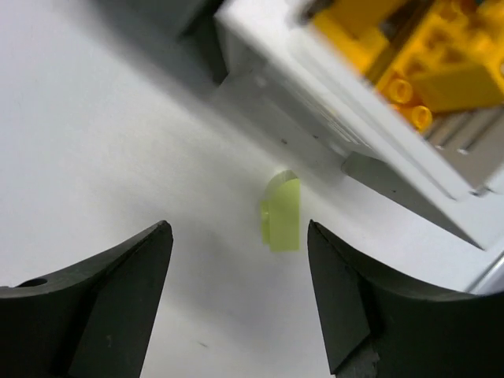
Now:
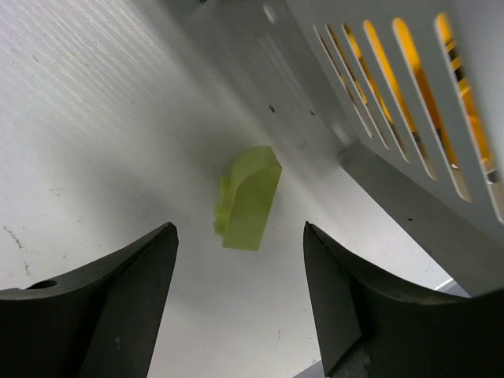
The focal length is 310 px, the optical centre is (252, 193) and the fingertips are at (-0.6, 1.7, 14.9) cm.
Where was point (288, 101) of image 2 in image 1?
[293, 133]
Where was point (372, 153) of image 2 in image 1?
[364, 156]
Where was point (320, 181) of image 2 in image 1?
[334, 190]
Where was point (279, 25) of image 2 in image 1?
[269, 85]
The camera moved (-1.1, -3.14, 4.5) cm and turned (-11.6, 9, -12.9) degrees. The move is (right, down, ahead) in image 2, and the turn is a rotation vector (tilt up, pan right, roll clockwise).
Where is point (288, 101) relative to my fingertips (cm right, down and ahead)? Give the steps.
In image 1: (293, 133)
Lens distortion: small
Corrected for the turn = (293, 133) rotated by (11.6, -9, 12.9) degrees = (266, 72)
Disparity in y = 72 - 101 = -29 px
Pixels from centre = 72 - 193 = -121 px
Depth = (focal length · move down - pixels from centre · move ahead) / disparity = (310 · (-3.14) - (-121) · 4.5) / (-29) = (-973.4 - (-544.5)) / (-29) = -428.9 / (-29) = 14.8 cm
Right of the camera = (x - centre x) · depth / focal length = (288 - 252) · 14.8 / 310 = 1.7 cm
Down from the camera = (y - centre y) · depth / focal length = (101 - 193) · 14.8 / 310 = -4.4 cm
Offset = (right, down, depth) - fingertips = (1.7, -4.4, 14.8) - (-0.6, 1.7, 14.9) = (2.3, -6.1, -0.1) cm
Between the fingers? no
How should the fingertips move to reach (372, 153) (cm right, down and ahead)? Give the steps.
In image 1: (364, 156)
Lens distortion: small
Corrected for the turn = (364, 156) rotated by (11.6, -9, 12.9) degrees = (327, 114)
Disparity in x = 327 - 372 = -45 px
Pixels from centre = 327 - 252 = 75 px
Depth = (focal length · move right - pixels from centre · move ahead) / disparity = (310 · (-1.1) - 75 · 4.5) / (-45) = (-341 - 337.5) / (-45) = -678.5 / (-45) = 15.1 cm
Right of the camera = (x - centre x) · depth / focal length = (372 - 252) · 15.1 / 310 = 5.8 cm
Down from the camera = (y - centre y) · depth / focal length = (153 - 193) · 15.1 / 310 = -1.9 cm
Offset = (right, down, depth) - fingertips = (5.8, -1.9, 15.1) - (-0.6, 1.7, 14.9) = (6.4, -3.6, 0.2) cm
Between the fingers? no
